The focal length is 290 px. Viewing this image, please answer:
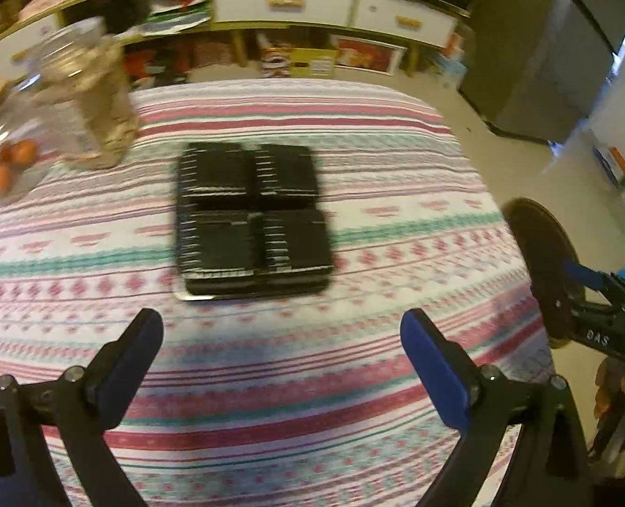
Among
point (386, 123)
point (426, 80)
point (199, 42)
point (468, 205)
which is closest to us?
point (468, 205)

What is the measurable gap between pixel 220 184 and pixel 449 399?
16.7 cm

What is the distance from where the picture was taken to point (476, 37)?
87.6 cm

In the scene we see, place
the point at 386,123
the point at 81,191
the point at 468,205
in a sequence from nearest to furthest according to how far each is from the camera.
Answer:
the point at 81,191, the point at 468,205, the point at 386,123

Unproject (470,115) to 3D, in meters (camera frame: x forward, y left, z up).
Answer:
(1.063, -0.740, 0.603)

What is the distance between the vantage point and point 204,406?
17.1 cm

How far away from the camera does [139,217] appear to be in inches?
8.70

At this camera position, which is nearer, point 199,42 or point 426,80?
point 199,42

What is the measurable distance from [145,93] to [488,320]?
487 mm

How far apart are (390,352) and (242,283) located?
0.427 feet

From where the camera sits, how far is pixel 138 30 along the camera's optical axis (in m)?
0.585

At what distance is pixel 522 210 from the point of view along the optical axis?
0.405 metres

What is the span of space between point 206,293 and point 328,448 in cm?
14.2

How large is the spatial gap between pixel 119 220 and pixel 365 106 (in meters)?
0.334

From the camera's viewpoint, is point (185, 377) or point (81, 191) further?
point (81, 191)

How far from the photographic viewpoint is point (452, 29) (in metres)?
0.839

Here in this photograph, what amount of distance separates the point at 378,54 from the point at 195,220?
3.890 ft

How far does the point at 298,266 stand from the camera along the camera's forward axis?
0.181 metres

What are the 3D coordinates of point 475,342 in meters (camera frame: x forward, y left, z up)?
(0.232, -0.155, -0.086)

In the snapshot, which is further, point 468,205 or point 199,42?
point 199,42

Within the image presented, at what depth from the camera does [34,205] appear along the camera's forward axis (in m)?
0.199

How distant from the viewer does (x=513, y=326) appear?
25.0cm

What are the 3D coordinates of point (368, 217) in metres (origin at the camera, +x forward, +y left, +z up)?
(0.272, -0.054, 0.034)
